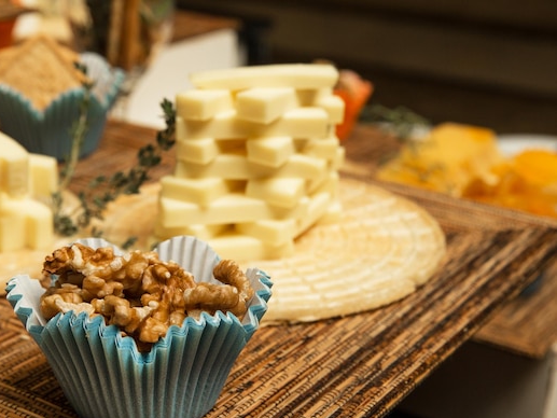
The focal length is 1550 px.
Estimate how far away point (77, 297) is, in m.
0.459
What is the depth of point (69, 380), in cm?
46.3
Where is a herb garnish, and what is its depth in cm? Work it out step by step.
Position in the image: (103, 182)
Endpoints: (54, 225), (175, 109)
Apparent span = sqrt((175 - 54)^2 + (225 - 109)^2) = 168 px
Actual span: about 6.3 cm
Distance = focal length * actual span / apparent span = 1550 * 6.3 / 168 = 58.1 cm
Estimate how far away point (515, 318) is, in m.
0.673
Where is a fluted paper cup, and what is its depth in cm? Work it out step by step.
Position in the image: (134, 372)
Endpoints: (50, 363), (250, 337)
Apparent span = sqrt((250 - 50)^2 + (363 - 337)^2) = 202 px
Actual span: about 5.9 cm
Distance = focal length * actual span / apparent span = 1550 * 5.9 / 202 = 45.3 cm
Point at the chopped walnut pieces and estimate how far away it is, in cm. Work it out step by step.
Position in the image: (139, 291)
Endpoints: (49, 287), (247, 300)
Apparent span = sqrt((247 - 49)^2 + (300 - 287)^2) = 198 px
Actual span: about 5.9 cm
Distance = focal length * actual span / apparent span = 1550 * 5.9 / 198 = 46.2 cm
